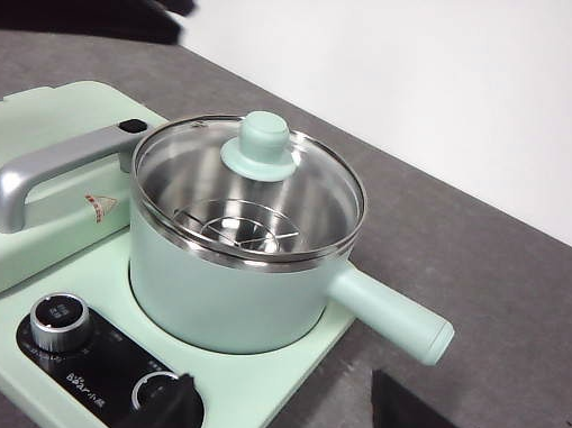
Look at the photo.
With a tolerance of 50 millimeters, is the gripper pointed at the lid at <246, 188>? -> yes
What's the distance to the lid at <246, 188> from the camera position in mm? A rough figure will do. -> 345 millimeters
